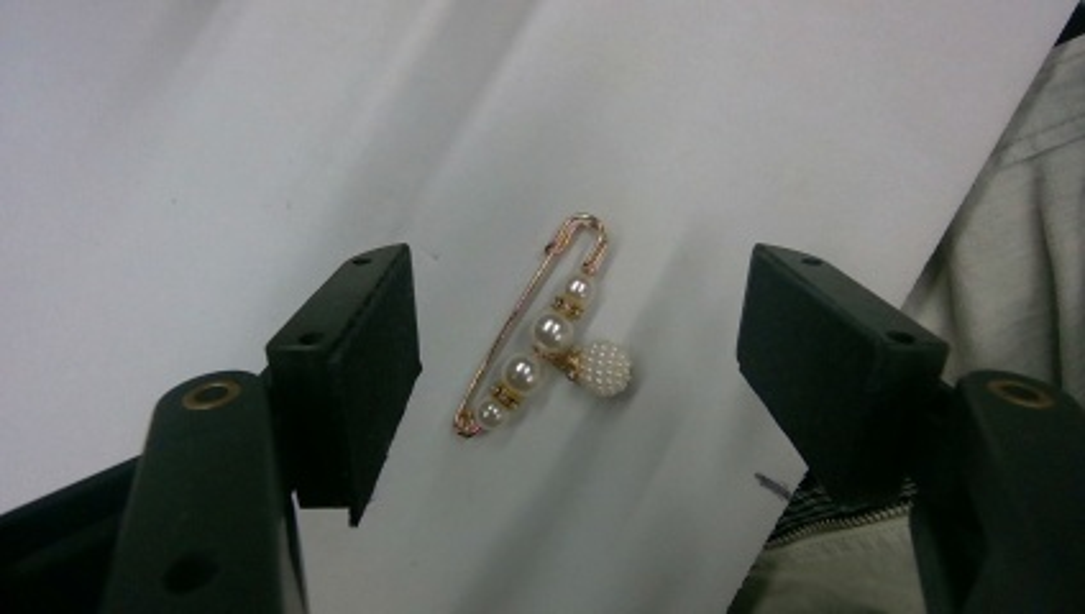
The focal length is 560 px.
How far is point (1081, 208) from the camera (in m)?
0.171
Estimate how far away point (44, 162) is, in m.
0.140
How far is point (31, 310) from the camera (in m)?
0.137
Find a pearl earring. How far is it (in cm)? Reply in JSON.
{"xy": [597, 364], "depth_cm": 12.4}
